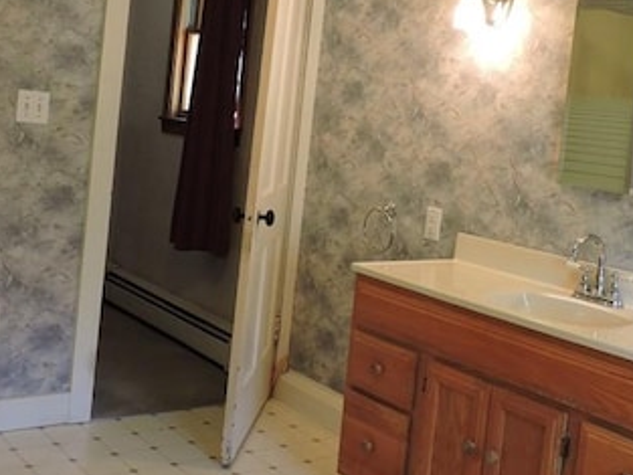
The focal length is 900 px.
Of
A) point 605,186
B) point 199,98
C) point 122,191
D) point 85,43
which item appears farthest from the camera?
point 122,191

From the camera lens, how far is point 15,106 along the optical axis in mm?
3116

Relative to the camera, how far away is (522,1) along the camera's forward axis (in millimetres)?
2952

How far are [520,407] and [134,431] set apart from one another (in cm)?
164

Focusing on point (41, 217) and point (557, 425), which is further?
point (41, 217)

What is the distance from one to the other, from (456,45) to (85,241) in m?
1.54

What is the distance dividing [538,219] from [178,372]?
2.00m

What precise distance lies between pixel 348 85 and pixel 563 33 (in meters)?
1.03

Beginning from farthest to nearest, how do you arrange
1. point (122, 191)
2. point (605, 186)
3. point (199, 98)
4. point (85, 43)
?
point (122, 191) > point (199, 98) > point (85, 43) > point (605, 186)

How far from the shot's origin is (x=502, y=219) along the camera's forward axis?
3.04 meters

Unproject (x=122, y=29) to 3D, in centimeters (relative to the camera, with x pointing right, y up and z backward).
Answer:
(-72, 77, -328)

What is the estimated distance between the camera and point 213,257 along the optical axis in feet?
15.0

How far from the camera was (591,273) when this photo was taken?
2.68 meters

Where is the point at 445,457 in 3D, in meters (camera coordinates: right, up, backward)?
(0.36, -0.62, -2.63)

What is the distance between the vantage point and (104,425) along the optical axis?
3483 millimetres

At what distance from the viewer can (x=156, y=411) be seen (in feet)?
12.2

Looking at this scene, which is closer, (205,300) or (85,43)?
(85,43)

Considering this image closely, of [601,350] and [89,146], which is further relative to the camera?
[89,146]

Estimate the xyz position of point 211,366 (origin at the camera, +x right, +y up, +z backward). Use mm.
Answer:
(-505, -614, -4390)

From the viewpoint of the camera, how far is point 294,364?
3920mm

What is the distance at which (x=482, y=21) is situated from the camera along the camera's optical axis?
3017 millimetres

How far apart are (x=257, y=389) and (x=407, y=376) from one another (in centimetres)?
98

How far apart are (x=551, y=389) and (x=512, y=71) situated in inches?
45.3
